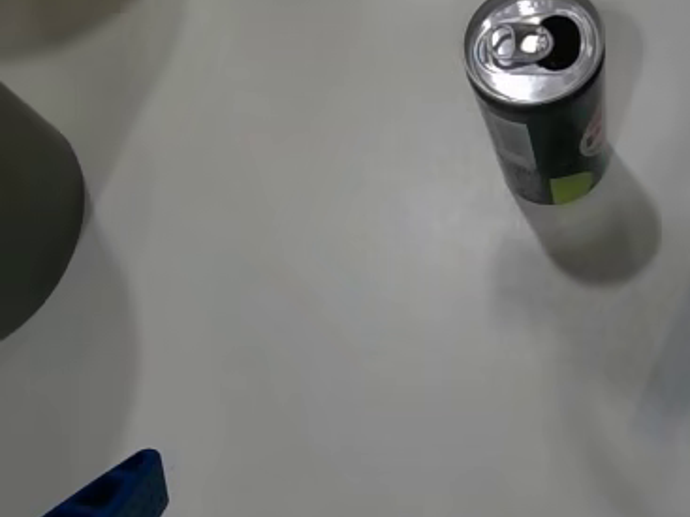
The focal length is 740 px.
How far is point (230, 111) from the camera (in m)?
0.416
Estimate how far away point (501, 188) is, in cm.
36.8
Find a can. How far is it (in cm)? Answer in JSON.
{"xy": [536, 76], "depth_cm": 26.6}
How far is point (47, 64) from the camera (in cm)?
45.6
